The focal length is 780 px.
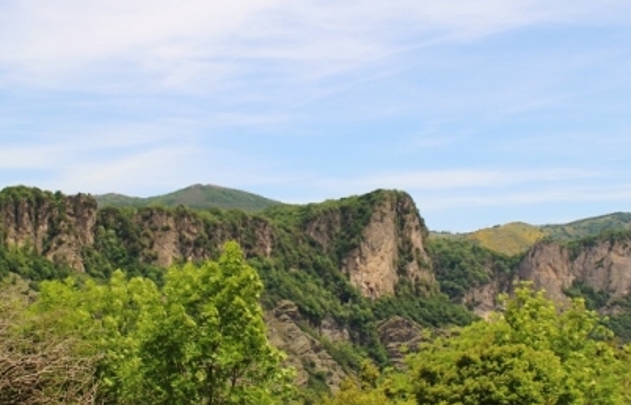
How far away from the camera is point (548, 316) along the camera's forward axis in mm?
27444

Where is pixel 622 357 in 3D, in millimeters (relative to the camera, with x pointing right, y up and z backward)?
(15282, -7708, -38804)

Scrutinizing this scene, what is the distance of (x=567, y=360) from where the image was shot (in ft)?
83.4

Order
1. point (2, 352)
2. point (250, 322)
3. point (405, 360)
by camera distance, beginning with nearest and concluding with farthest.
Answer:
point (2, 352) → point (250, 322) → point (405, 360)

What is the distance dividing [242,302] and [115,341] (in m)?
4.91

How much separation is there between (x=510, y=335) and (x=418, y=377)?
3550 millimetres

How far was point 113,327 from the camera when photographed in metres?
24.9

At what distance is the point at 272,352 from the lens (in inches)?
738

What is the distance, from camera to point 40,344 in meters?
15.7

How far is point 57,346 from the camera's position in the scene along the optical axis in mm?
15679

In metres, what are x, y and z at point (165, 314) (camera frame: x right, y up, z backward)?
(-3.78, -2.84, -19.78)

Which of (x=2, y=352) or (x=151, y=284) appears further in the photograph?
(x=151, y=284)

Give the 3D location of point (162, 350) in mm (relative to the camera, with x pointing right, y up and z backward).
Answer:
(-3700, -3597, -18986)

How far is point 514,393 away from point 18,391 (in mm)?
11336

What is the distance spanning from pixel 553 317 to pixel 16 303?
1876 cm

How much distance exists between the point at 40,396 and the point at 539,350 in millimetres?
13886

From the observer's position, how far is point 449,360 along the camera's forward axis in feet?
67.9

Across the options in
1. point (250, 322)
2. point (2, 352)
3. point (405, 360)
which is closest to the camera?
point (2, 352)

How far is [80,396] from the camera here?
16.1 m

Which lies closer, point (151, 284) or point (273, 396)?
point (273, 396)

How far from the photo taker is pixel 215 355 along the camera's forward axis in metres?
18.1

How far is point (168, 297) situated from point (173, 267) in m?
2.36

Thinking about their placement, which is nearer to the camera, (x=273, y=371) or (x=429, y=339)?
(x=273, y=371)
